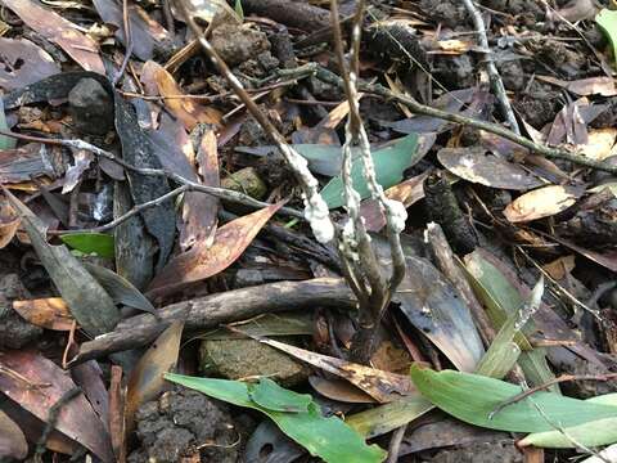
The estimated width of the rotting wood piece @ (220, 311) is 1.8 cm.
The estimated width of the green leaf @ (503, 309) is 2.5 cm.
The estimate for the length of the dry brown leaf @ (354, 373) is 10.0 cm.
